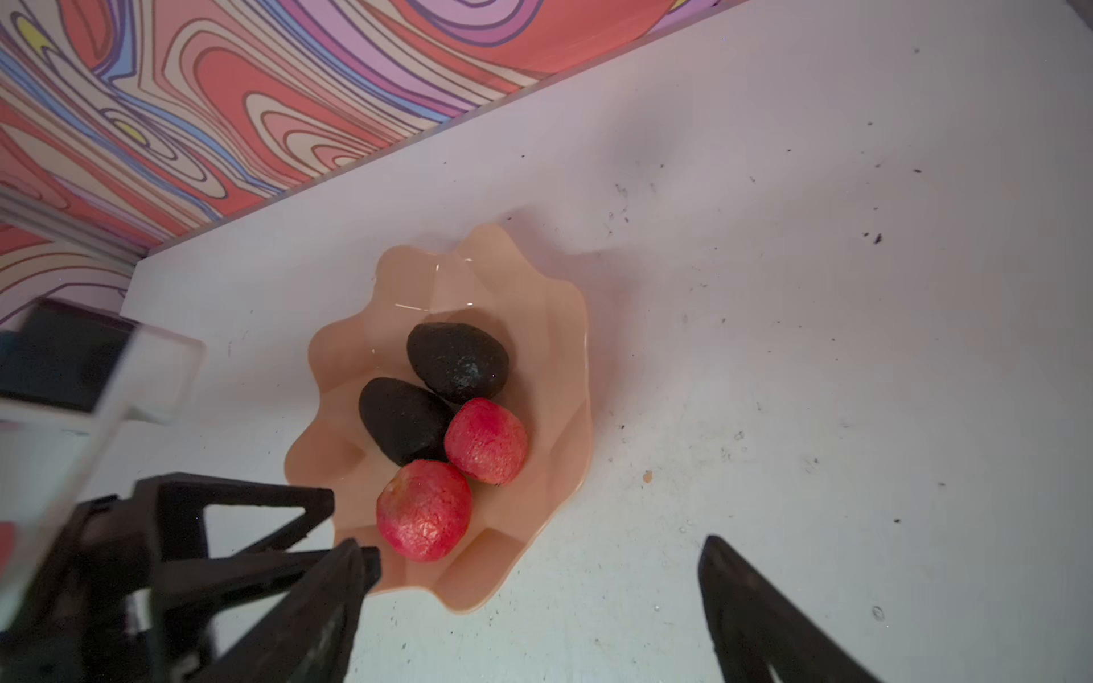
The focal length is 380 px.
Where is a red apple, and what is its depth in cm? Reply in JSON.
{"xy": [423, 503], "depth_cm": 23.3}
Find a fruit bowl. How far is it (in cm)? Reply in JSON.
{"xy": [476, 286], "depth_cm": 32.2}
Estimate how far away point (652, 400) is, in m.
0.27
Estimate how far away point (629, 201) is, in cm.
33.1
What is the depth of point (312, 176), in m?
0.56
